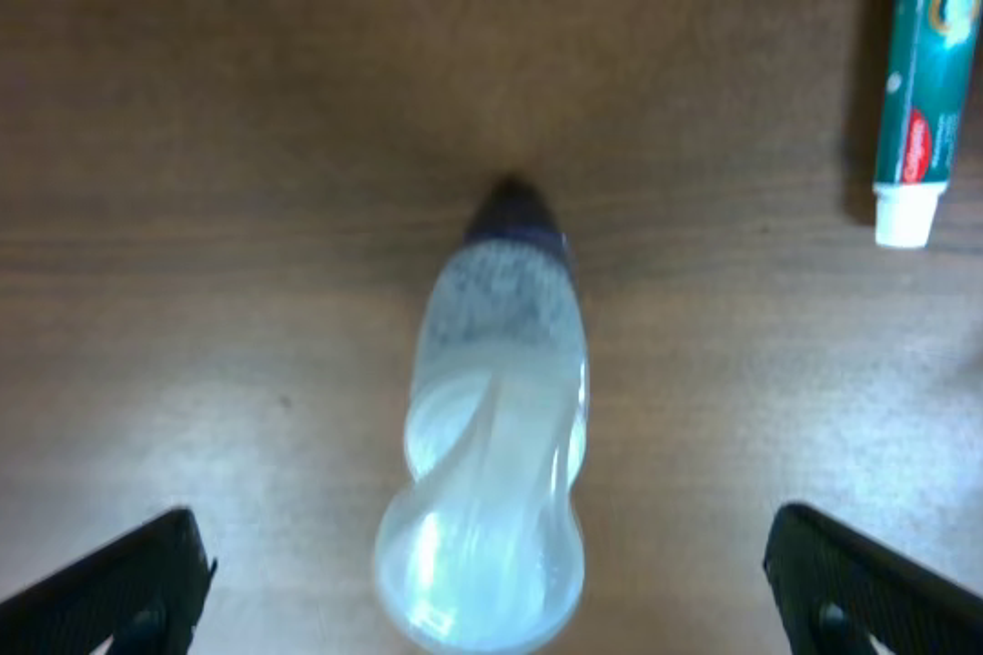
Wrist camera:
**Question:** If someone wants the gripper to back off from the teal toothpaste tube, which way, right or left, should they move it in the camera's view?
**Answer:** left

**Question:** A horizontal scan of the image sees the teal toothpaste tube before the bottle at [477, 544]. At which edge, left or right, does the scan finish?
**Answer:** left

